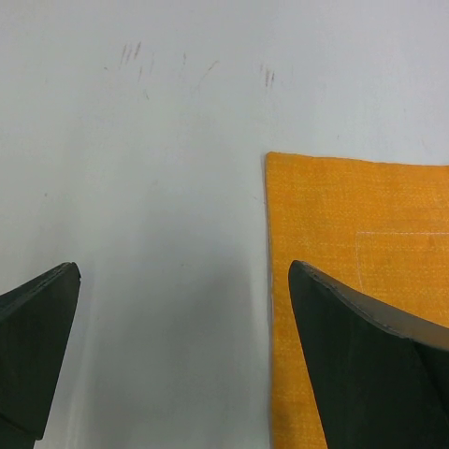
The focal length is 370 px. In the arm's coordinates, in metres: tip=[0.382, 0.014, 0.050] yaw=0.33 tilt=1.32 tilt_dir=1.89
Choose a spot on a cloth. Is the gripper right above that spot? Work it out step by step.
Cloth: at (387, 228)
Where the gripper would land: (181, 293)
Error right in the picture ~ 0.108 m
Error up in the picture ~ 0.034 m
Picture right, in the arm's axes = (cos(yaw), sin(yaw)) = (cos(0.33), sin(0.33)) = (0.946, 0.324)
Picture up, in the arm's axes = (-sin(yaw), cos(yaw)) = (-0.324, 0.946)
Move = error right * picture right + error up * picture up = 0.108 * (0.946, 0.324) + 0.034 * (-0.324, 0.946) = (0.091, 0.067) m
Target = tip + move = (0.382, 0.014) + (0.091, 0.067) = (0.473, 0.081) m
Distance to move = sqrt(0.091**2 + 0.067**2) = 0.113 m
Lined up (within 0.02 m)? 0.113 >= 0.02, so no
